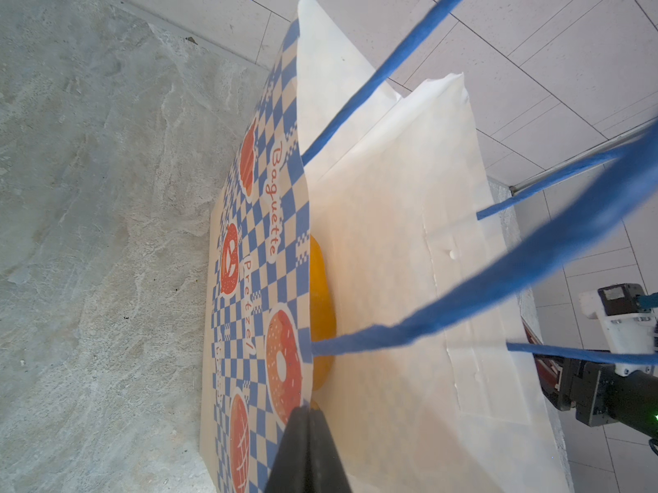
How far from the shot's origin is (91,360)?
0.257m

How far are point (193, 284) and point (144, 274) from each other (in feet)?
0.179

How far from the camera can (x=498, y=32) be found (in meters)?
0.514

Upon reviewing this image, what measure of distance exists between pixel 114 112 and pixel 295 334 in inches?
15.78

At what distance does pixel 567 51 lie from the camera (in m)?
0.537

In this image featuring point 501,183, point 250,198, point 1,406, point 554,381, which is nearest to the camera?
point 250,198

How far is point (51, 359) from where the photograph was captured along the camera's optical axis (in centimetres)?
24.0

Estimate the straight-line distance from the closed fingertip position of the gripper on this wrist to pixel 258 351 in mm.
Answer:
55

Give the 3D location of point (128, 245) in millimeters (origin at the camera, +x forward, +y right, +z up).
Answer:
(302, -236, 1)

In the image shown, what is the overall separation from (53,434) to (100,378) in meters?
0.053

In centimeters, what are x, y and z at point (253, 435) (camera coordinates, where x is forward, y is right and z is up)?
(13.4, -3.9, -9.0)

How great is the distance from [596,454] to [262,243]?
91.9 centimetres

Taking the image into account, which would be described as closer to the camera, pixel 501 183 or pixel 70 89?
pixel 70 89

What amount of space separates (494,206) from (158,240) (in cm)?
34.3

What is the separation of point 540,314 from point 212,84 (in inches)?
37.49

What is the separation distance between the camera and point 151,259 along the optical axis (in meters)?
0.311

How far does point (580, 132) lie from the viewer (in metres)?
0.688

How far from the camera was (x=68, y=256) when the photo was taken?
27.0 centimetres

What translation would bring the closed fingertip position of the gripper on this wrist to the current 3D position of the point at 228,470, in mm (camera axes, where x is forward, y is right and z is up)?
(79, -57, -83)

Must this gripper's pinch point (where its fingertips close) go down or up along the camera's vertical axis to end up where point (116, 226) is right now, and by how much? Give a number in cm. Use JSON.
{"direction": "up", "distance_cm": 7.6}

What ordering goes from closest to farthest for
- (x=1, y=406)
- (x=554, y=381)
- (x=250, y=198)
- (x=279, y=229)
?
(x=279, y=229), (x=250, y=198), (x=1, y=406), (x=554, y=381)

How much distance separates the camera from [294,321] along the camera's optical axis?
104 mm

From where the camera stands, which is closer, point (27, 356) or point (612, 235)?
point (27, 356)

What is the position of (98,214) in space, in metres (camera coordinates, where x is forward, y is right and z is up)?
(0.295, -0.266, 0.035)

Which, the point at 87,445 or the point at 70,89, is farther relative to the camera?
the point at 70,89

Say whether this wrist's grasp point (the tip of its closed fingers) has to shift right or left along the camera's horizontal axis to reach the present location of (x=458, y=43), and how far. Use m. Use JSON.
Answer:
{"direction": "right", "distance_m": 0.239}

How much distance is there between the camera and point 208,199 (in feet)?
1.207
